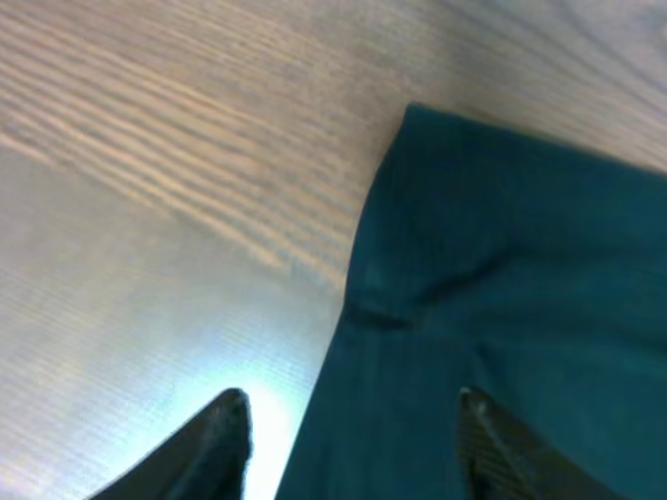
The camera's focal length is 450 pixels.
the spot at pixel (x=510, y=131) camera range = 29 cm
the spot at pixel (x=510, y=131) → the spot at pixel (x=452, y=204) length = 6 cm
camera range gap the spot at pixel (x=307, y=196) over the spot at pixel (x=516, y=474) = 22 cm
